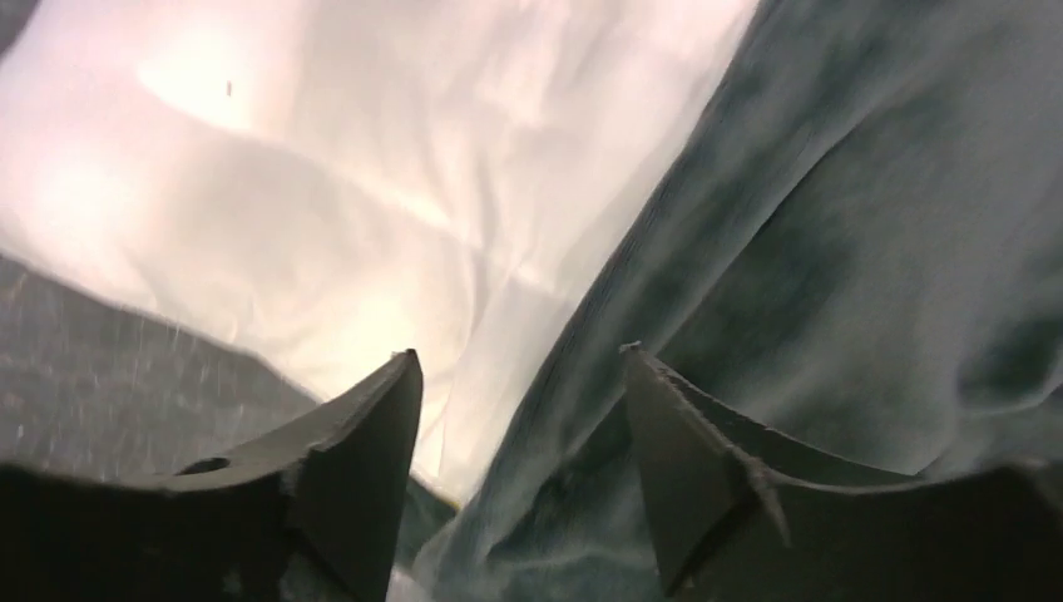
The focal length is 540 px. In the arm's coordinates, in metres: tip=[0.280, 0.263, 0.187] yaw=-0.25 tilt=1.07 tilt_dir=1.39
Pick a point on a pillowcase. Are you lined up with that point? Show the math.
Pillowcase: pixel (878, 226)
Going straight down, the gripper lands at: (543, 374)
Error right in the picture ≈ 0.128 m
Error up in the picture ≈ 0.055 m
Picture right, in the arm's axes = (cos(yaw), sin(yaw)) = (cos(-0.25), sin(-0.25)) = (0.969, -0.247)
Picture up, in the arm's axes = (-sin(yaw), cos(yaw)) = (0.247, 0.969)
Move = error right × picture right + error up × picture up = 0.128 × (0.969, -0.247) + 0.055 × (0.247, 0.969) = (0.138, 0.022) m
New position = tip + move = (0.280, 0.263) + (0.138, 0.022) = (0.418, 0.285) m
Distance to move = √(0.138² + 0.022²) = 0.140 m
Lined up (within 0.02 m)? 0.140 ≥ 0.02, so no
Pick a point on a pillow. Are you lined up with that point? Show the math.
Pillow: pixel (376, 163)
Going straight down, the gripper lands at: (543, 374)
Error right in the picture ≈ -0.083 m
Error up in the picture ≈ 0.104 m
Picture right, in the arm's axes = (cos(yaw), sin(yaw)) = (cos(-0.25), sin(-0.25)) = (0.969, -0.247)
Picture up, in the arm's axes = (-sin(yaw), cos(yaw)) = (0.247, 0.969)
Move = error right × picture right + error up × picture up = -0.083 × (0.969, -0.247) + 0.104 × (0.247, 0.969) = (-0.055, 0.121) m
New position = tip + move = (0.280, 0.263) + (-0.055, 0.121) = (0.225, 0.384) m
Distance to move = √((-0.055)² + 0.121²) = 0.133 m
Lined up (within 0.02 m)? 0.133 ≥ 0.02, so no
